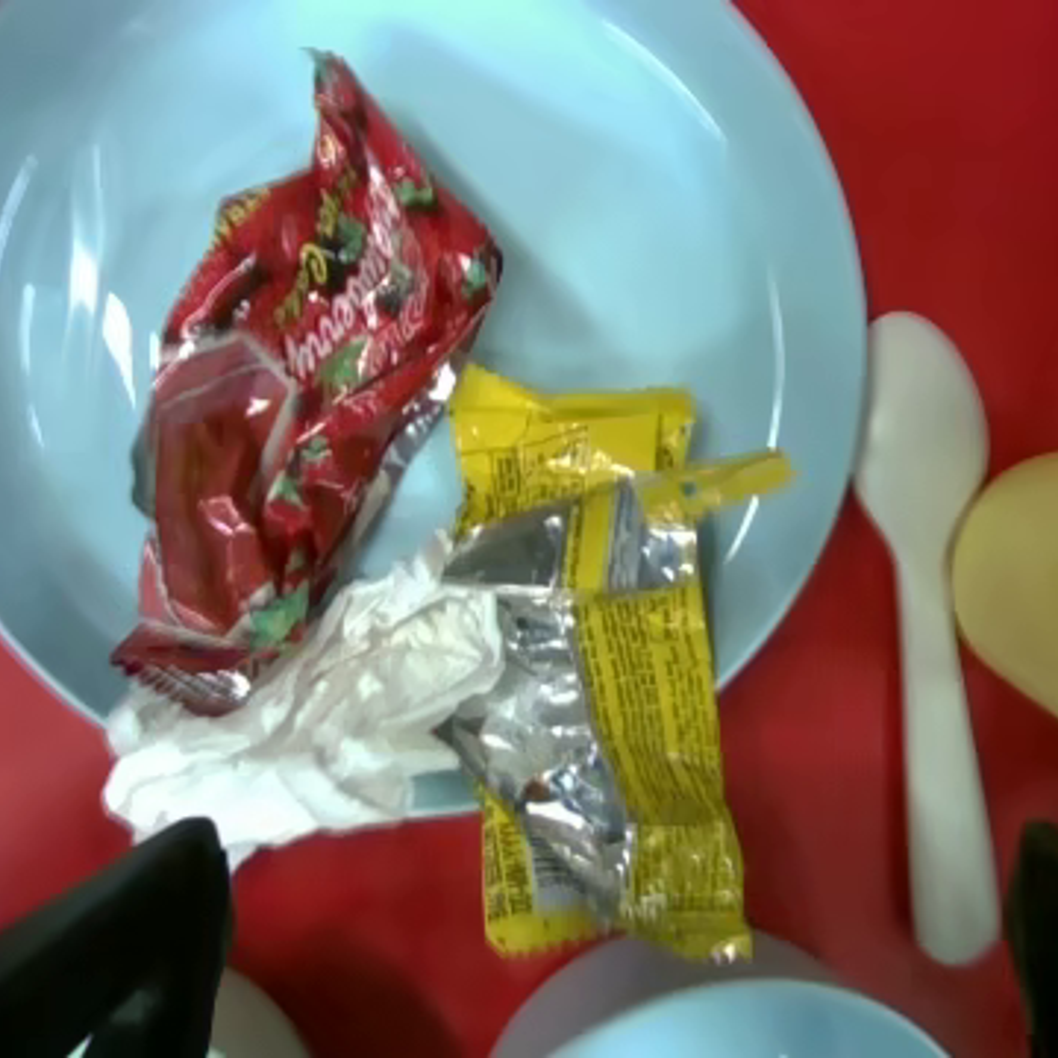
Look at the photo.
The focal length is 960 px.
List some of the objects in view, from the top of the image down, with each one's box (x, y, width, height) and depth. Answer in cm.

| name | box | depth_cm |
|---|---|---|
| red candy wrapper | [112, 53, 391, 661] | 17.8 |
| white plastic spoon | [855, 314, 144, 650] | 21.5 |
| yellow snack wrapper | [453, 364, 241, 591] | 19.1 |
| yellow snack wrapper | [447, 388, 341, 570] | 18.4 |
| crumpled white tissue | [103, 538, 400, 329] | 17.3 |

